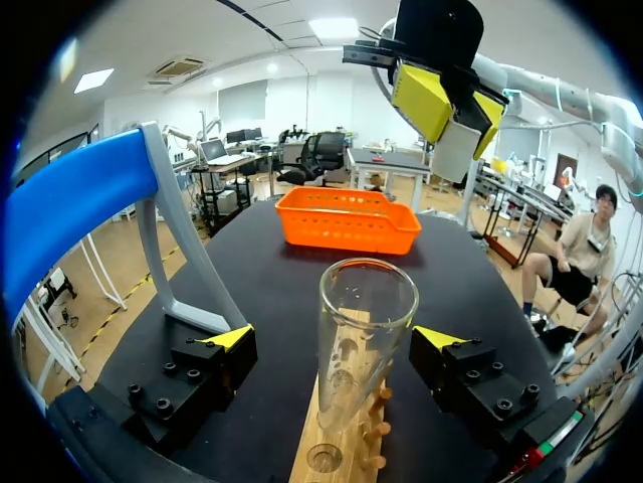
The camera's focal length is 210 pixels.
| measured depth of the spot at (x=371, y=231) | 16 in. |
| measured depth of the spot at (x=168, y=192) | 6 in. |
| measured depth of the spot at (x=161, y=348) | 8 in. |
